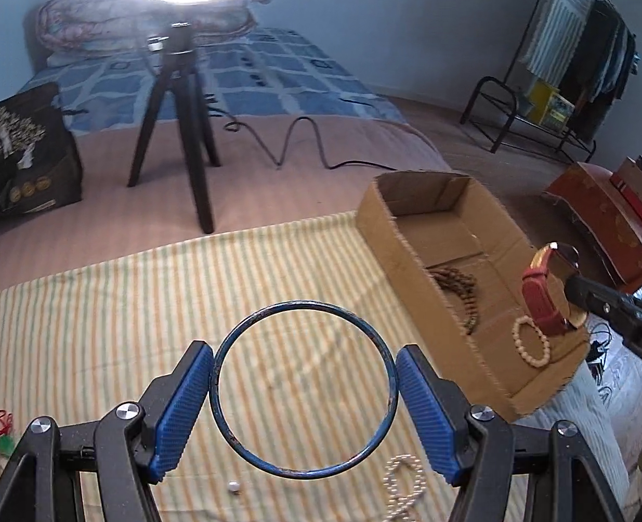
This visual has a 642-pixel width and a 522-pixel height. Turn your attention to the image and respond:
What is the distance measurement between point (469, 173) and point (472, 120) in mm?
836

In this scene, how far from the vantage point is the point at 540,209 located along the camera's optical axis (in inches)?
50.28

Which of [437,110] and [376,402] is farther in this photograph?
[437,110]

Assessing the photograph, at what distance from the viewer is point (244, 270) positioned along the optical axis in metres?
0.278

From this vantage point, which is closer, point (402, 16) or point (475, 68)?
point (402, 16)

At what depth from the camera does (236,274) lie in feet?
0.899

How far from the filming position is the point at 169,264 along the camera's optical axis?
262 millimetres

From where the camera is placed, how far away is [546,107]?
1479 millimetres

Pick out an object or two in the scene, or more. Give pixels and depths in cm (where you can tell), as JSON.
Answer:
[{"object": "cream bead bracelet", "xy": [531, 346]}, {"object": "dark wooden bead strand", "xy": [457, 286]}, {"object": "green pendant", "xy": [0, 431]}, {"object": "striped mat", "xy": [93, 333], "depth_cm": 20.3}, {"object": "white pearl strand", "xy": [401, 504]}, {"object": "blue bangle", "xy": [371, 444]}]

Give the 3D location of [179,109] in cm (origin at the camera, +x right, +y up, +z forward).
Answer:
(-12.3, 13.5, 24.2)

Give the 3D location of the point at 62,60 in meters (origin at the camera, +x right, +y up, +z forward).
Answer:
(-0.776, 0.626, 0.586)

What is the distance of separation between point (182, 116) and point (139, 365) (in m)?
0.213

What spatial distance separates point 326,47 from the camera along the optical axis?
1374 millimetres

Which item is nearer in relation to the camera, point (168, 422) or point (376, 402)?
point (168, 422)

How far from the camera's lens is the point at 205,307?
246 millimetres

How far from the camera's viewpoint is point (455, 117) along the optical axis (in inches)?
69.63

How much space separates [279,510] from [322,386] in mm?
99

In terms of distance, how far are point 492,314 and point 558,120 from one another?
7.125 ft
